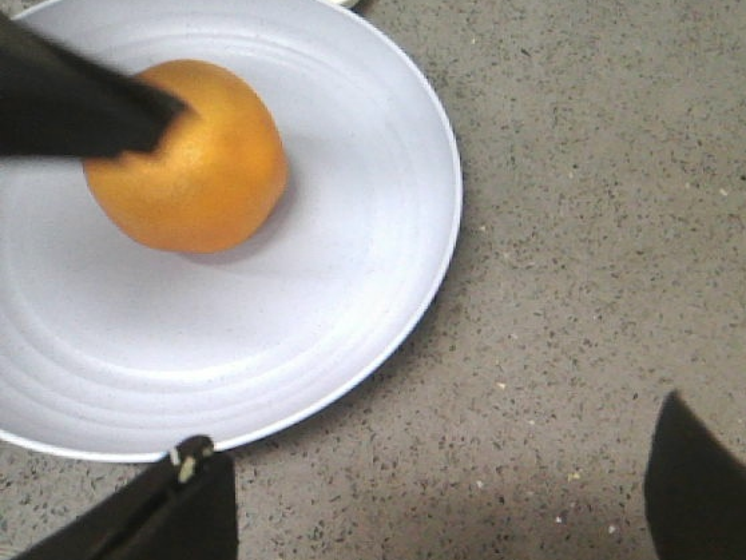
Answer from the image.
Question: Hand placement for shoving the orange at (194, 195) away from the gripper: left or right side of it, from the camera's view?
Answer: right

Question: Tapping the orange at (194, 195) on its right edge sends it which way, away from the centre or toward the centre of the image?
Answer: away from the centre

